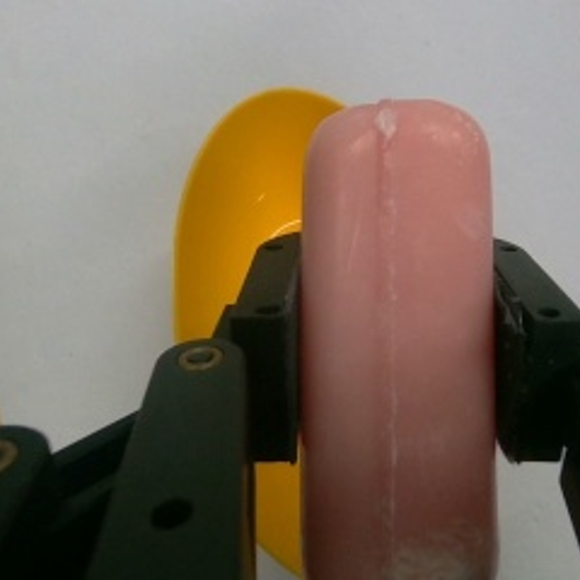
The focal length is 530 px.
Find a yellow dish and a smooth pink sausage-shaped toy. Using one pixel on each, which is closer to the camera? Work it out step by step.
Yellow dish: at (240, 209), depth ≈ 15.2 cm
Smooth pink sausage-shaped toy: at (397, 337), depth ≈ 7.0 cm
Comparison: 7.0 < 15.2
Answer: smooth pink sausage-shaped toy
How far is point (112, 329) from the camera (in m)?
0.184
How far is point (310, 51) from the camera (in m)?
0.211
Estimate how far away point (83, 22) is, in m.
0.210
